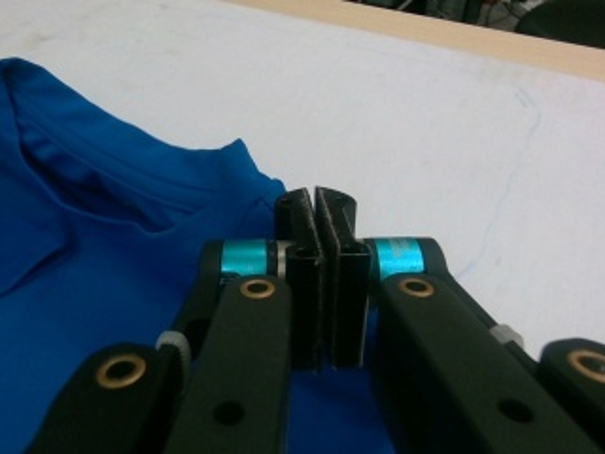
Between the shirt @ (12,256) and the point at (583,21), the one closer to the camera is the shirt @ (12,256).
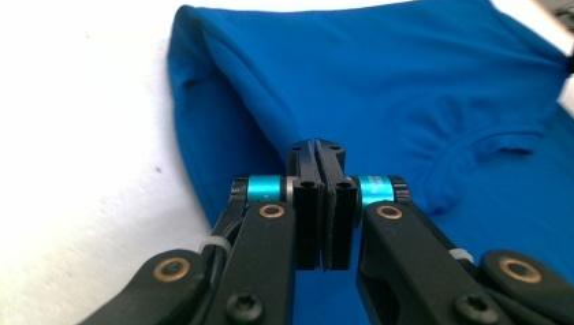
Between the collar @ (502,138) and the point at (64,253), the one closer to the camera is the point at (64,253).
